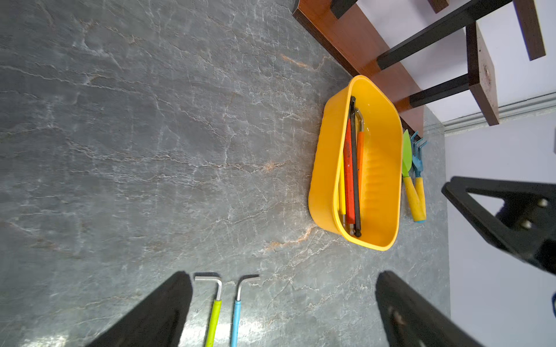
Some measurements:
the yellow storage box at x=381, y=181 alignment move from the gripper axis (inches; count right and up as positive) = [+7, -4]
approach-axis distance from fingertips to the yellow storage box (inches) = 10
